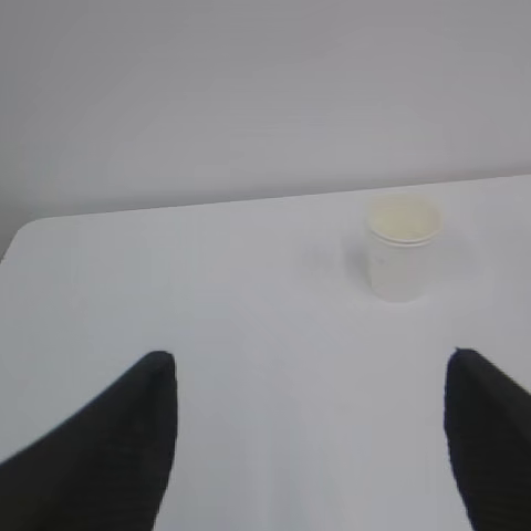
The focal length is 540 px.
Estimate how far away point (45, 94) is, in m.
0.569
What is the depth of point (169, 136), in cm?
61.9
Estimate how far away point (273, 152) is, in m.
0.646
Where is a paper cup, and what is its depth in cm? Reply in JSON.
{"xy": [403, 220], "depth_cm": 51.0}
